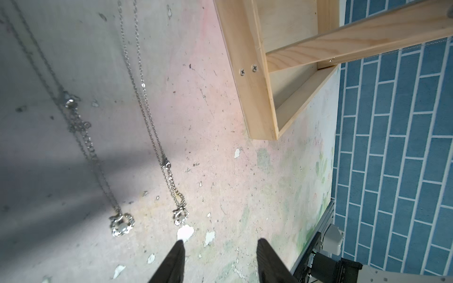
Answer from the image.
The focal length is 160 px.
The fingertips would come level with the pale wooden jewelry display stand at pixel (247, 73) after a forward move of 0.118 meters.
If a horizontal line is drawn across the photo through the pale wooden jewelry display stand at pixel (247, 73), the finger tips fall below it.
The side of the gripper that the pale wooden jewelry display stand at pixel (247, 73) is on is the right.
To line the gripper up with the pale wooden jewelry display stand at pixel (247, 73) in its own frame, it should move 0.027 meters right and 0.081 meters up.
